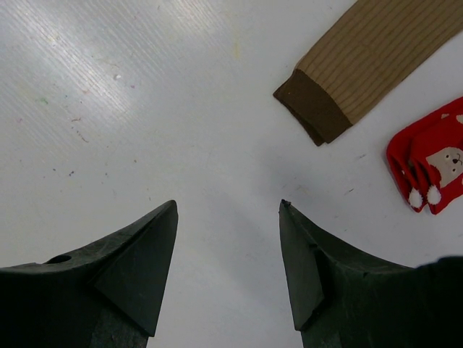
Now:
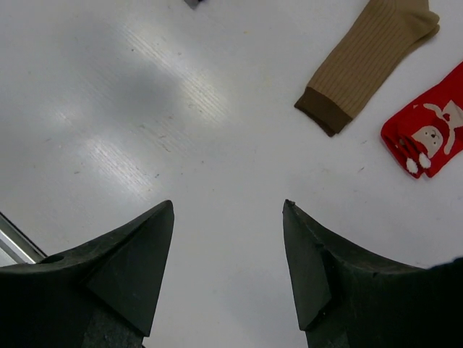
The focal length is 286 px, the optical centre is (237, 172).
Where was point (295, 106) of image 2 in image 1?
[275, 95]
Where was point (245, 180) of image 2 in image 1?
[193, 191]
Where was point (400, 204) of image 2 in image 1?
[387, 236]
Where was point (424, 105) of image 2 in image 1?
[456, 117]
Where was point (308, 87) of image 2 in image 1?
[298, 69]
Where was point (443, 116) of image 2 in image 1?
out of view
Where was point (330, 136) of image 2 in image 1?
[318, 145]
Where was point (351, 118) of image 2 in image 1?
[350, 124]
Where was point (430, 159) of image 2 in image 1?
[441, 190]
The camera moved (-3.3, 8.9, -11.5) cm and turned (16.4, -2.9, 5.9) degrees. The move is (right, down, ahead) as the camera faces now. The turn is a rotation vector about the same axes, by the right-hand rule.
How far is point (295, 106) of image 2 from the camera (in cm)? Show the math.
Match in image 1: (275, 95)
Lens distortion: small
With the camera's turn undone = (275, 95) rotated by (-16.4, 2.9, -5.9) degrees = (285, 174)
Disparity in y = 174 − 106 = 68 px
Pixels from centre = 174 − 172 = 2 px
Depth = (focal length × move down − pixels from centre × move ahead) / disparity = (286 × 8.9 − 2 × (-11.5)) / 68 = (2545.4 − (-23)) / 68 = 2568.4 / 68 = 37.8 cm
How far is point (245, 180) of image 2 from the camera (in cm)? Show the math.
Match in image 1: (193, 191)
Lens distortion: small
With the camera's turn undone = (193, 191) rotated by (-16.4, 2.9, -5.9) degrees = (212, 281)
Disparity in y = 281 − 180 = 101 px
Pixels from centre = 281 − 172 = 109 px
Depth = (focal length × move down − pixels from centre × move ahead) / disparity = (286 × 8.9 − 109 × (-11.5)) / 101 = (2545.4 − (-1253.5)) / 101 = 3798.9 / 101 = 37.6 cm
